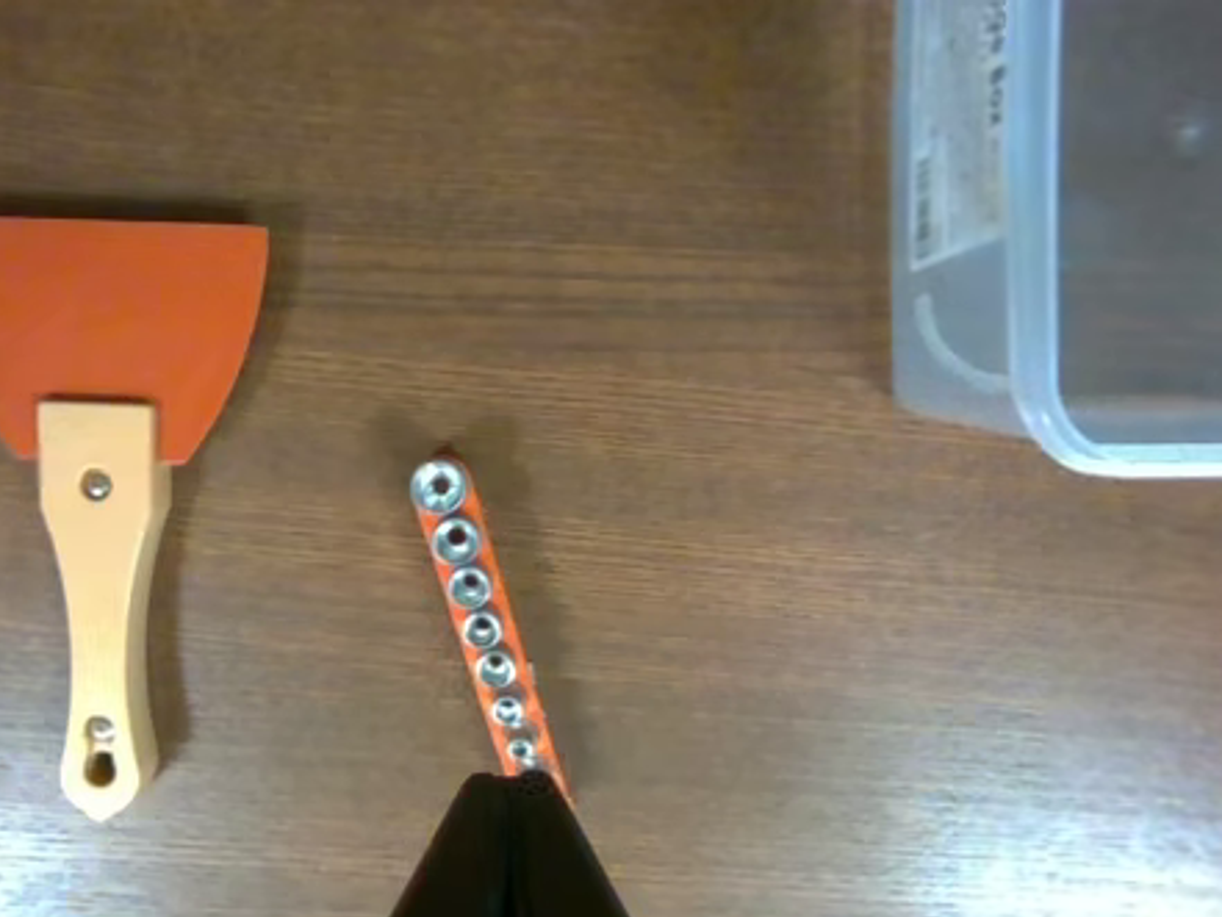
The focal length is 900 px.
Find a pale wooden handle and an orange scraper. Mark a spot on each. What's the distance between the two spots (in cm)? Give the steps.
Pale wooden handle: pixel (106, 480), depth ≈ 26.8 cm
Orange scraper: pixel (101, 308), depth ≈ 26.3 cm
Difference across the image ≈ 5.0 cm
Depth difference = 26.8 − 26.3 = 0.5 cm
Distance = √(difference across the image² + depth difference²) = √(5.0² + 0.5²) = 5.0 cm
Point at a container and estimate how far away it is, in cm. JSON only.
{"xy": [1145, 142], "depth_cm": 26.5}
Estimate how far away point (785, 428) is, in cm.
27.6
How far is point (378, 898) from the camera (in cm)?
29.5
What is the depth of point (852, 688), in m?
0.285
